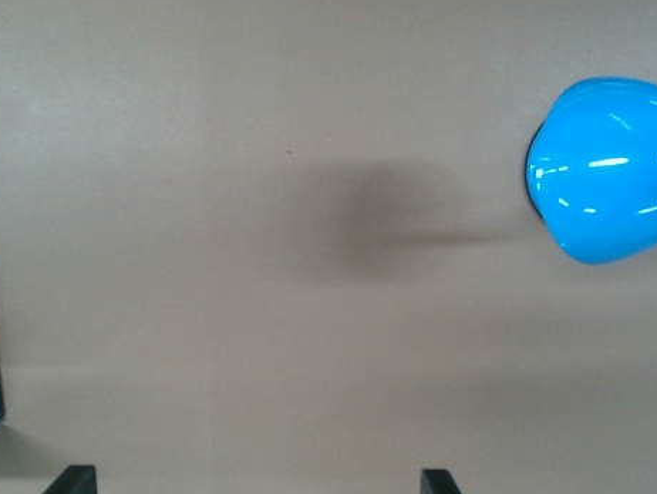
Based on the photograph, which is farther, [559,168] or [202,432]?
[202,432]

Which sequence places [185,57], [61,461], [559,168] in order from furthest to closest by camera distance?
[61,461], [185,57], [559,168]

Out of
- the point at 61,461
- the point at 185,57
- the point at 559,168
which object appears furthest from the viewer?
the point at 61,461

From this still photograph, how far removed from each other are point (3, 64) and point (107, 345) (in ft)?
0.997

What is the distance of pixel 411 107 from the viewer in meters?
0.566

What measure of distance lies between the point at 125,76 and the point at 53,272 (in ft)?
0.714

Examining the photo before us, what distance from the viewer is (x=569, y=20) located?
56.4cm

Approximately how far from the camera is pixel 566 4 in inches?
22.14

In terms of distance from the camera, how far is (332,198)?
22.53 inches

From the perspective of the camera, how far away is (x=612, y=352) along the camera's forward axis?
60.2cm

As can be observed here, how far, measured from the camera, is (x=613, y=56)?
56.9 centimetres

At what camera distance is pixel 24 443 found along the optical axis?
587mm

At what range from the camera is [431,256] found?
583mm

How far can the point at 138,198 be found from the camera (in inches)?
22.19

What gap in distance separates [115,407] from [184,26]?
0.407 metres

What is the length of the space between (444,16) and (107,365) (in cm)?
50.1

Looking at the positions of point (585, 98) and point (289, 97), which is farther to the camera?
point (289, 97)

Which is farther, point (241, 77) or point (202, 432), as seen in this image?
point (202, 432)

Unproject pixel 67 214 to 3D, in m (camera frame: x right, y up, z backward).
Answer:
(-0.272, 0.034, -0.562)

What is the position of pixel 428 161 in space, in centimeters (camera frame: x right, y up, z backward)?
(10.1, 8.6, -57.3)

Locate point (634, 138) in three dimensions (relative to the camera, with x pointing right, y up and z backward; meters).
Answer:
(0.173, 0.061, -0.323)

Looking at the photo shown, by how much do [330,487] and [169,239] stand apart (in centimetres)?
32.8

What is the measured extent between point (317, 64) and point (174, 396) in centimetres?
38.0
